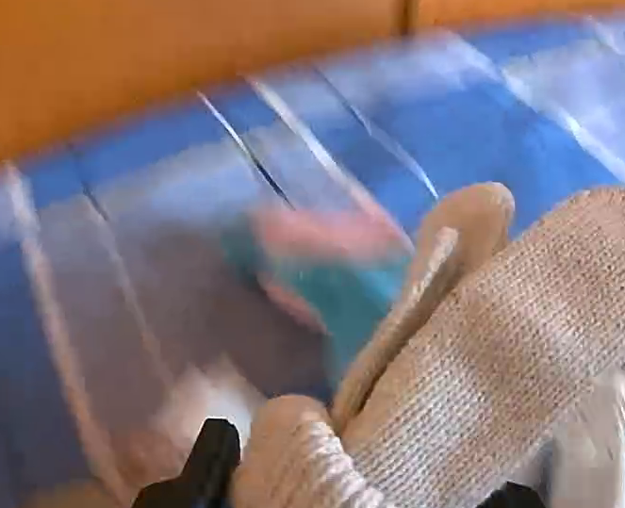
what depth is the surface at [64, 369] at
In cm, please.
Answer: The estimated depth of the surface at [64, 369] from the camera is 24.2 cm.
How do the surface at [221, 31] and the surface at [18, 49] compare, which is closer to the camera?
Answer: Of the surface at [221, 31] and the surface at [18, 49], nearest the camera position is the surface at [18, 49].
For my depth test, please say which of the surface at [130, 456] and the surface at [534, 76] is the farther object.
Answer: Between the surface at [130, 456] and the surface at [534, 76], the object deeper in the scene is the surface at [534, 76].
Distance between the surface at [437, 471] and the surface at [18, 49] please
In cm, please.
Answer: Going straight from the surface at [437, 471] to the surface at [18, 49] covers 34.4 cm.
